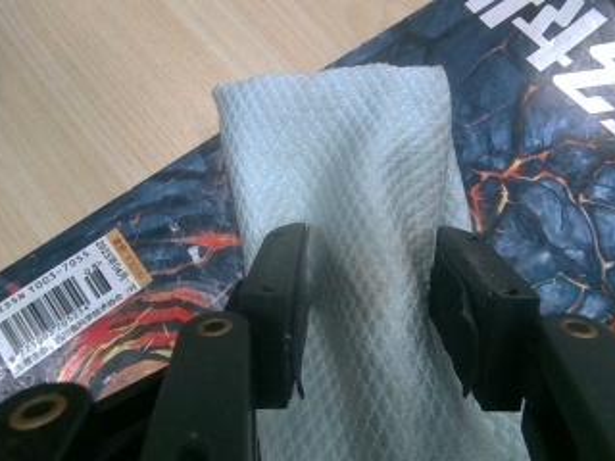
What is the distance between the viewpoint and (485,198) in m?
0.125

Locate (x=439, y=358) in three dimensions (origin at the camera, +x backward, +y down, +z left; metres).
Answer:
(-0.086, 0.027, -0.028)

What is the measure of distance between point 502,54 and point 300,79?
0.087m

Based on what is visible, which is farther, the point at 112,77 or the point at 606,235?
the point at 112,77

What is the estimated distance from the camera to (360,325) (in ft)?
0.281

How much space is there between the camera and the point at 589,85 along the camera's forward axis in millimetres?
142

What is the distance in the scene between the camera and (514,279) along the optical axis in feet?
0.232

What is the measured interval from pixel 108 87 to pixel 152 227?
6.1 centimetres

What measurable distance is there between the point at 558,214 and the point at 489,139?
3.2 centimetres

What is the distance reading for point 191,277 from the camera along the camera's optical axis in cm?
11.7

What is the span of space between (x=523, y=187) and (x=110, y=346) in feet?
0.418

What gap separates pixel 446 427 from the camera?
0.082 m

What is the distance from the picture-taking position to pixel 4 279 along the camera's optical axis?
119mm

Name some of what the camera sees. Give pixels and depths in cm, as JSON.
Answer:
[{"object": "magazine", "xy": [579, 210], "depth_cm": 12.4}, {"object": "towel", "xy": [348, 164], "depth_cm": 9.6}]

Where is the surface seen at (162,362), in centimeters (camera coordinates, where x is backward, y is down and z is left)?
(-11.0, 3.4, 3.7)

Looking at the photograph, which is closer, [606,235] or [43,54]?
[606,235]

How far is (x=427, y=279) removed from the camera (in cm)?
9.0

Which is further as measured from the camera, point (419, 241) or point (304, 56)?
point (304, 56)
